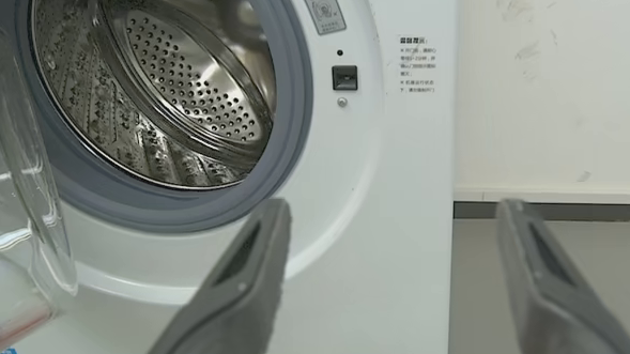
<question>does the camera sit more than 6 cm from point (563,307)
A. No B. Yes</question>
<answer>B</answer>
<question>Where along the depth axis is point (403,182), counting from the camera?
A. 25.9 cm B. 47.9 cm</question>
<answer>B</answer>
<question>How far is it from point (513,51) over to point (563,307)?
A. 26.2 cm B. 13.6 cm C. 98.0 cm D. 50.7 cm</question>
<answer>C</answer>
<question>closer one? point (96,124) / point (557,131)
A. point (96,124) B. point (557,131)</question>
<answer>A</answer>
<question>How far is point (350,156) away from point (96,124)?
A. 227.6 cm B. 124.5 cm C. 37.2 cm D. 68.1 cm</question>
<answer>C</answer>
